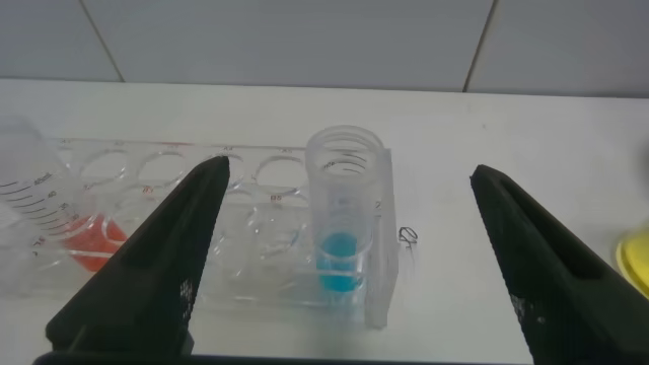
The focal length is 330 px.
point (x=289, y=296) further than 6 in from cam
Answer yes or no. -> yes
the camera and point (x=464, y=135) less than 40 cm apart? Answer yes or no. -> yes
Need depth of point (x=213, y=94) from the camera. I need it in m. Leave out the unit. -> 0.367
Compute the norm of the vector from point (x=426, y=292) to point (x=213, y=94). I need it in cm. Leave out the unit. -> 29.8
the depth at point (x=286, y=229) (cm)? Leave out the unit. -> 24.0
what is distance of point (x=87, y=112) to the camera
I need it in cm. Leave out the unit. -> 35.1
